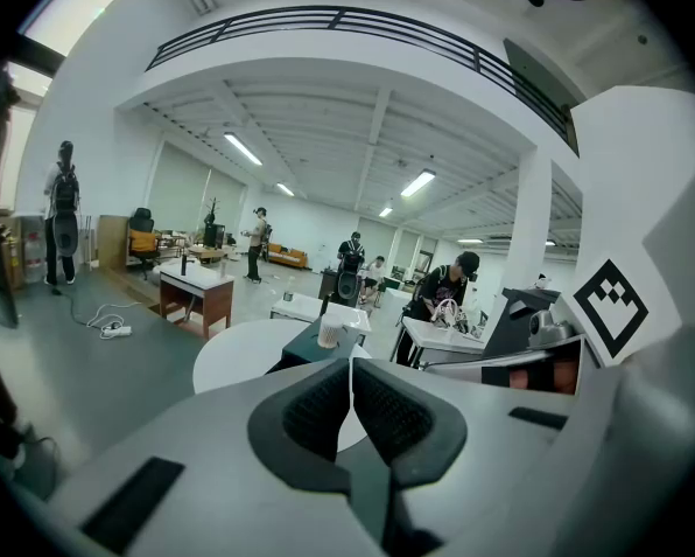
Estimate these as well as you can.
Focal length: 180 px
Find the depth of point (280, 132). The camera is 2565 millimeters from point (280, 132).
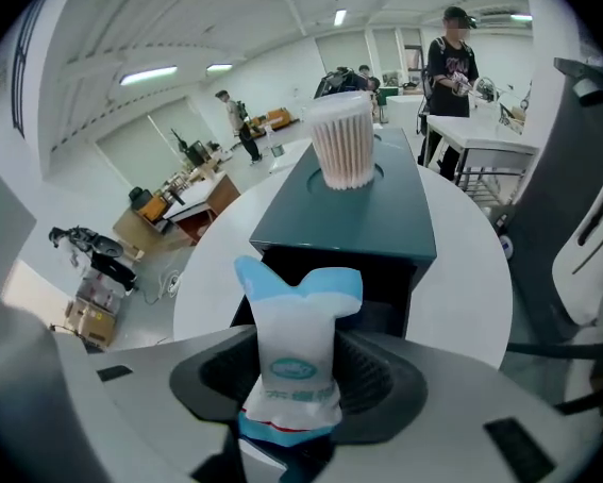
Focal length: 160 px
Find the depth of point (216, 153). The camera is 4748 millimeters from point (216, 153).
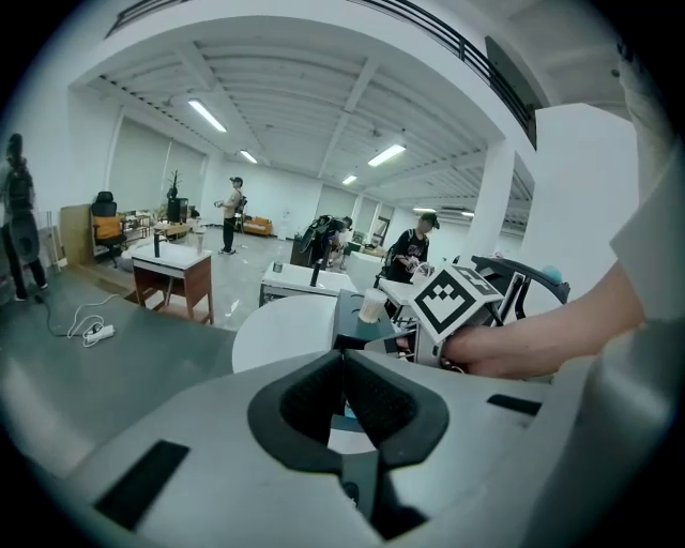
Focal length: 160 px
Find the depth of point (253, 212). The camera is 5022 millimeters from point (253, 212).
